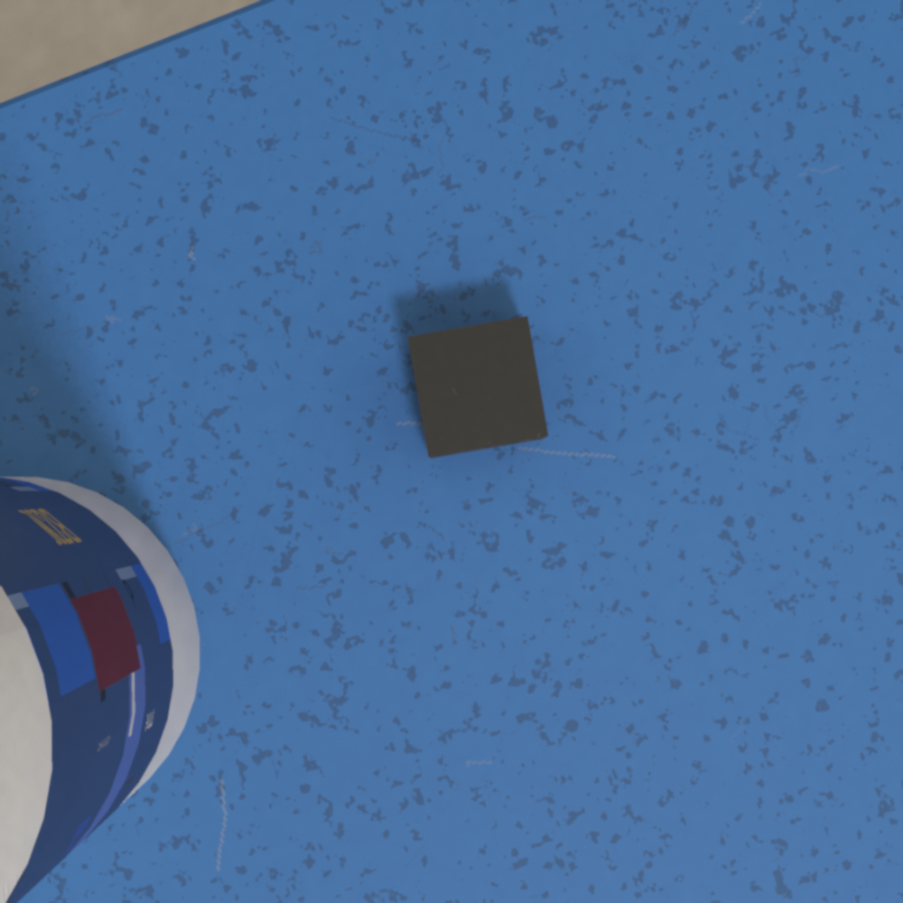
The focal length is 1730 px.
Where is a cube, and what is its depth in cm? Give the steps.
Location: (478, 386)
Edge pixels: (467, 326), (488, 448)
Apparent size = √((488 − 467)² + (448 − 326)²) = 124 px
Actual size ≈ 2.9 cm
Depth = focal length × actual size / apparent size = 1730 × 2.9 / 124 = 40.5 cm
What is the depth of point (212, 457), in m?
0.43
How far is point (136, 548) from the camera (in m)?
0.40
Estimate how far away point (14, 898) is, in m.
0.28
